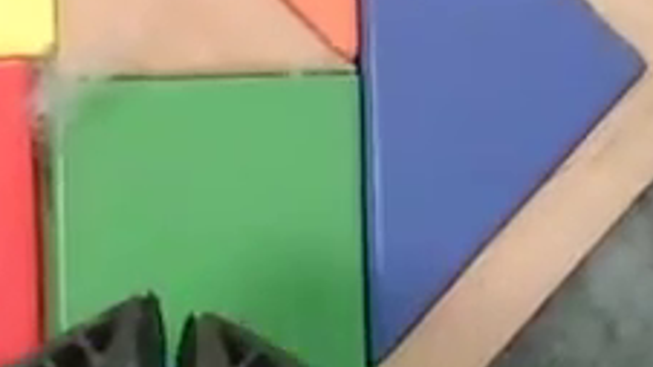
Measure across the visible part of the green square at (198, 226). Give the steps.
Real size ≈ 3.9 cm
Opposite edges: (44, 229), (362, 223)
Size in the image = √((362 - 44)² + (229 - 223)²) = 318 px
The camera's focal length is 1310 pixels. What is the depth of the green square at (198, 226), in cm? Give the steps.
Distance = focal length · real size / size in the image = 1310 · 3.9 / 318 = 16.1 cm
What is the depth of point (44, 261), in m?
0.159
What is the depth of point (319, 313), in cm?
16.0
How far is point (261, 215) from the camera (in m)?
0.159
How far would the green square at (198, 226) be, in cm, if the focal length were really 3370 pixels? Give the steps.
Distance = focal length · real size / size in the image = 3370 · 3.9 / 318 = 41.3 cm
